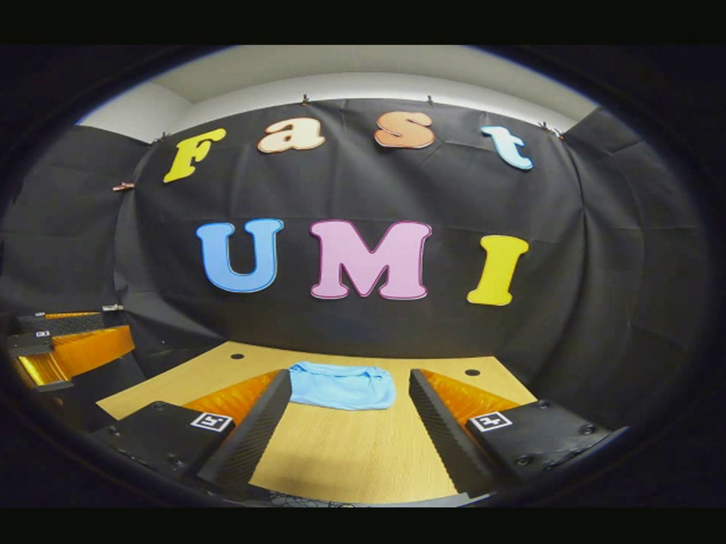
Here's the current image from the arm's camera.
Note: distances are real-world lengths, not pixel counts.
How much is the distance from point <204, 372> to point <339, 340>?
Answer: 568mm
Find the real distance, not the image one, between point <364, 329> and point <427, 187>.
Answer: 617mm
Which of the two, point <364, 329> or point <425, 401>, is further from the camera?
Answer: point <364, 329>
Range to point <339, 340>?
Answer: 843mm
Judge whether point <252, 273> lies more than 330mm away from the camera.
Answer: yes
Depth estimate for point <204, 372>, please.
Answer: 612mm
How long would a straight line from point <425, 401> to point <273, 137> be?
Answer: 980mm
